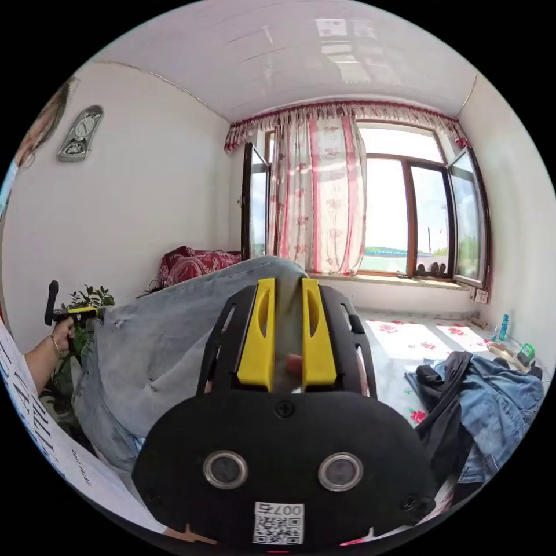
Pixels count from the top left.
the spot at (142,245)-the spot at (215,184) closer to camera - the spot at (142,245)
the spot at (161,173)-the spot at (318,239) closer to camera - the spot at (161,173)
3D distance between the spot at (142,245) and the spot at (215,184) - 1.14 m
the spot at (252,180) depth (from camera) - 1.43 m
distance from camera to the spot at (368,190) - 1.41 m
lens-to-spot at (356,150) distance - 1.22 m
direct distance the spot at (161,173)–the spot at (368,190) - 2.04 m
